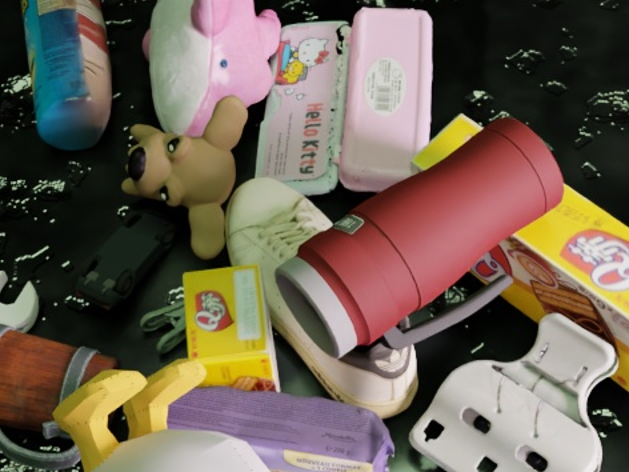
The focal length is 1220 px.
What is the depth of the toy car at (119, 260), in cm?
103.4
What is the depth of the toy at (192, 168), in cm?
102.9
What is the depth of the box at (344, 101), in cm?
109.2
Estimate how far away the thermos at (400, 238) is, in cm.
86.4
